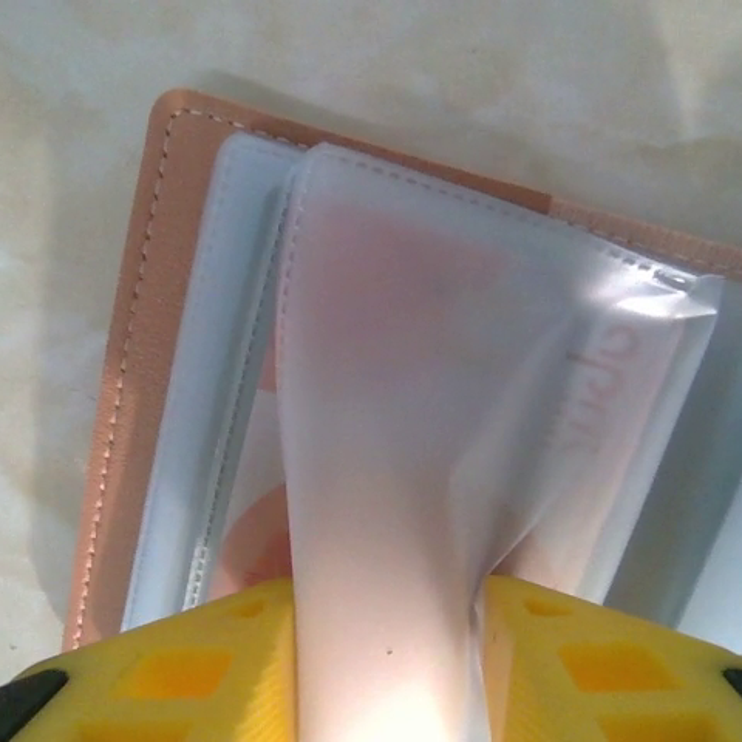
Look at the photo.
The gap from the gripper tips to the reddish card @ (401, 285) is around 1.9 inches.
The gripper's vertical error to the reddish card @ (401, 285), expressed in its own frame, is 1.9 inches up.
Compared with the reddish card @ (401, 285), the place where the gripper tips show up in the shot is lower.
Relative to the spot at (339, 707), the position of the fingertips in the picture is higher.
